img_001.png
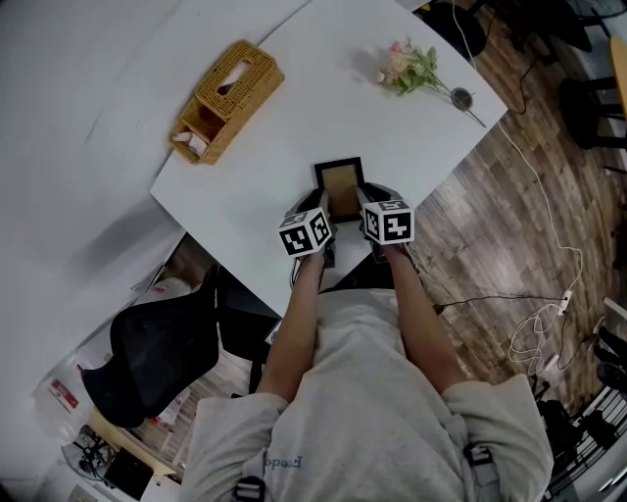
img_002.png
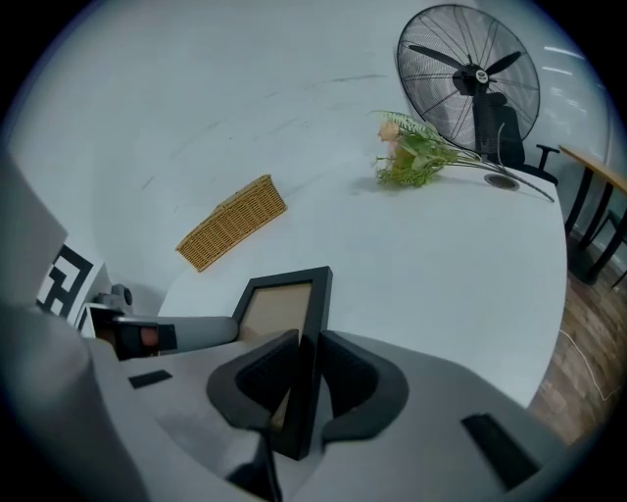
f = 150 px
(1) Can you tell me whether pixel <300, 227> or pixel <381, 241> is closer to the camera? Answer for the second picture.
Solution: pixel <381, 241>
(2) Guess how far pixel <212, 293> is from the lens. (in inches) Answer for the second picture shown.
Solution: 9.2 inches
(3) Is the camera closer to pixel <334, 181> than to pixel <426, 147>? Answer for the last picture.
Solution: no
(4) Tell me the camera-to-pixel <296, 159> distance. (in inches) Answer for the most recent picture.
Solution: 16.8 inches
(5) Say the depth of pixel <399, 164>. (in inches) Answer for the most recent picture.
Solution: 7.5 inches
